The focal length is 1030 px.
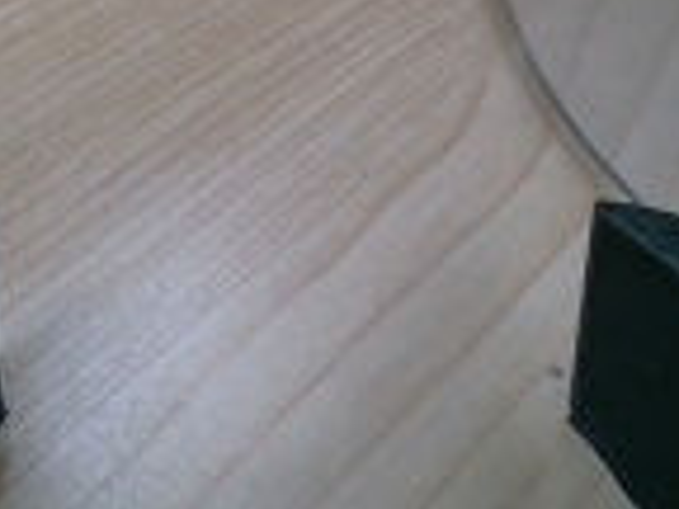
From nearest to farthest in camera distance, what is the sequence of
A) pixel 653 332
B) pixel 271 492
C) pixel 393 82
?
pixel 653 332 → pixel 271 492 → pixel 393 82

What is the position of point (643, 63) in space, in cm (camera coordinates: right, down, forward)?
(4.2, -2.7, 14.8)

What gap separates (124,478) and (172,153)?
0.138 feet

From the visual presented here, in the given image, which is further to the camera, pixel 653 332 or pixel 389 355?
pixel 389 355

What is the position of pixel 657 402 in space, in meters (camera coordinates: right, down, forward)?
(0.026, 0.012, 0.089)

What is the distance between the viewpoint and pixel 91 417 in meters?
0.11

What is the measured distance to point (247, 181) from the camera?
12.8 cm

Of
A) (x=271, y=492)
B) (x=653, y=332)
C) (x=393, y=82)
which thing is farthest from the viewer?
(x=393, y=82)

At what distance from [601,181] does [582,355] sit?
0.03 metres

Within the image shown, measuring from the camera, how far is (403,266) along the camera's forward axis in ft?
0.41

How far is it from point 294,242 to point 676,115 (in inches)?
2.25

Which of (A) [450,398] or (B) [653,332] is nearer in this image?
(B) [653,332]

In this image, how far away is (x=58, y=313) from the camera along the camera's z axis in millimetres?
115

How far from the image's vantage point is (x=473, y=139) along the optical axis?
5.40 inches

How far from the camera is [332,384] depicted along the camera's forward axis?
0.12 m

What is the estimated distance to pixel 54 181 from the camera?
123mm

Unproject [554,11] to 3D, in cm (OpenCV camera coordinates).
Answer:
(3.0, -3.5, 15.1)

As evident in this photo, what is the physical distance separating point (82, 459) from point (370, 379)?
33 millimetres

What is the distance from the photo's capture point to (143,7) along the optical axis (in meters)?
0.14

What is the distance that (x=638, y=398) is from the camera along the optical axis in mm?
91

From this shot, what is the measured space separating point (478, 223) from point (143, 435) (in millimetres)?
49
